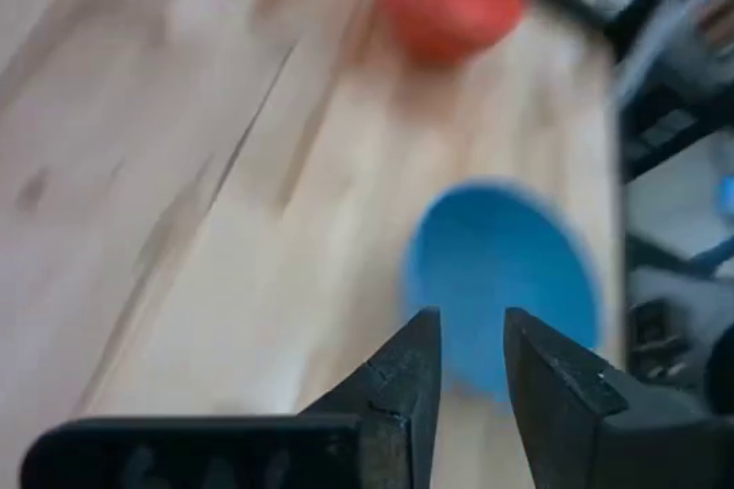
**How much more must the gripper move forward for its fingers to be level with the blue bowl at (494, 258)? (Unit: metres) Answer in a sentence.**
The forward distance from the fingertips along the gripper's pointing direction to the blue bowl at (494, 258) is 0.240 metres.

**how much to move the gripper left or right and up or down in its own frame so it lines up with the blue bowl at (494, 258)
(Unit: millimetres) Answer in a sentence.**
The in-plane displacement from the gripper axis to the blue bowl at (494, 258) amounts to 39 millimetres right and 76 millimetres down.

